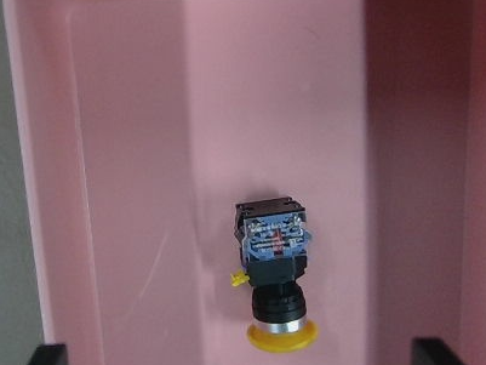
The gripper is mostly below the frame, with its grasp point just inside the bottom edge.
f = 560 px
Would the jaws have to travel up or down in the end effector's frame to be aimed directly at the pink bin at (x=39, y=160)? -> up
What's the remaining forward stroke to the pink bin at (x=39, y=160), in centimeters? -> 5.5cm
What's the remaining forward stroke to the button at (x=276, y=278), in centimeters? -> 13.1cm
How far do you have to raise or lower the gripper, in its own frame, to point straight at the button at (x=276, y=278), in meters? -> 0.022m down
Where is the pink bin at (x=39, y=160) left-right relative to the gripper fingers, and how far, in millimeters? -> 70mm to the left
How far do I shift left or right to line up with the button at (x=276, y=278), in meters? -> 0.030m to the right
